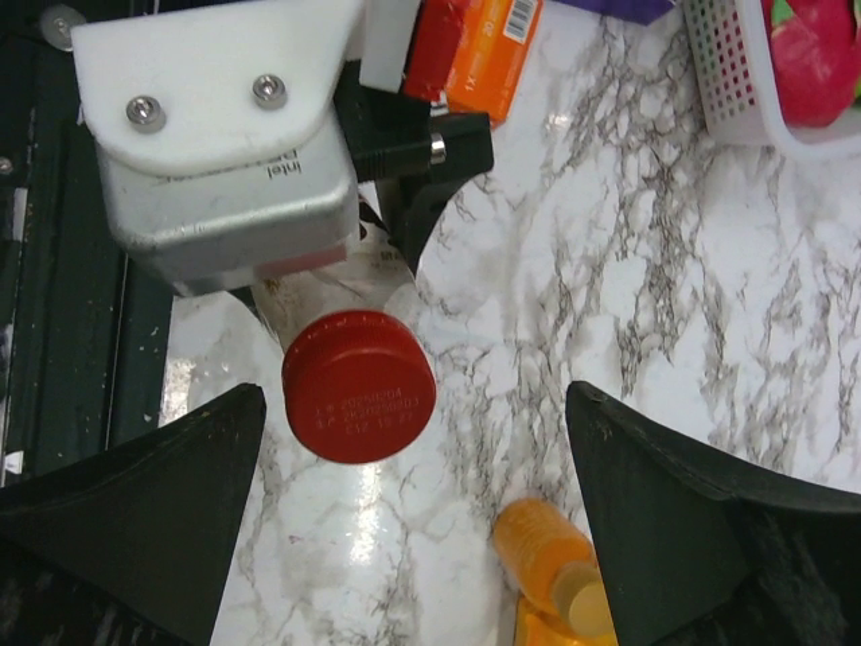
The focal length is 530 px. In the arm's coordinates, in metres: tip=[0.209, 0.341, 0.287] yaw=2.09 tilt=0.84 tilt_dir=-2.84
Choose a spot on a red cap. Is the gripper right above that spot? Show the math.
Red cap: pixel (357, 386)
Where the gripper would land: (412, 395)
Error right in the image ≈ -0.016 m
Error up in the image ≈ 0.006 m
Image right, in the arm's axes = (cos(yaw), sin(yaw)) = (cos(2.09), sin(2.09)) = (-0.496, 0.868)
Image up, in the arm's axes = (-sin(yaw), cos(yaw)) = (-0.868, -0.496)
Move = error right × image right + error up × image up = -0.016 × (-0.496, 0.868) + 0.006 × (-0.868, -0.496) = (0.003, -0.017) m
Goal = tip + move = (0.209, 0.341) + (0.003, -0.017) = (0.212, 0.324) m
Length of the move = √(0.003² + (-0.017)²) = 0.017 m
Lined up (within 0.02 m)? 0.017 < 0.02, so yes
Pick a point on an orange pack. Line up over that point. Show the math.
Orange pack: pixel (491, 54)
Where the gripper would land: (412, 395)
Error right in the image ≈ 0.112 m
Error up in the image ≈ 0.209 m
Image right, in the arm's axes = (cos(yaw), sin(yaw)) = (cos(2.09), sin(2.09)) = (-0.496, 0.868)
Image up, in the arm's axes = (-sin(yaw), cos(yaw)) = (-0.868, -0.496)
Move = error right × image right + error up × image up = 0.112 × (-0.496, 0.868) + 0.209 × (-0.868, -0.496) = (-0.237, -0.006) m
Goal = tip + move = (0.209, 0.341) + (-0.237, -0.006) = (-0.028, 0.335) m
Length of the move = √((-0.237)² + (-0.006)²) = 0.237 m
Already lined up (within 0.02 m)? 0.237 ≥ 0.02, so no
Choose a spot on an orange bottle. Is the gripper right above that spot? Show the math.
Orange bottle: pixel (550, 544)
Where the gripper would land: (412, 395)
Error right in the image ≈ 0.140 m
Error up in the image ≈ -0.152 m
Image right, in the arm's axes = (cos(yaw), sin(yaw)) = (cos(2.09), sin(2.09)) = (-0.496, 0.868)
Image up, in the arm's axes = (-sin(yaw), cos(yaw)) = (-0.868, -0.496)
Move = error right × image right + error up × image up = 0.140 × (-0.496, 0.868) + (-0.152) × (-0.868, -0.496) = (0.062, 0.197) m
Goal = tip + move = (0.209, 0.341) + (0.062, 0.197) = (0.271, 0.538) m
Length of the move = √(0.062² + 0.197²) = 0.207 m
Lined up (within 0.02 m)? 0.207 ≥ 0.02, so no
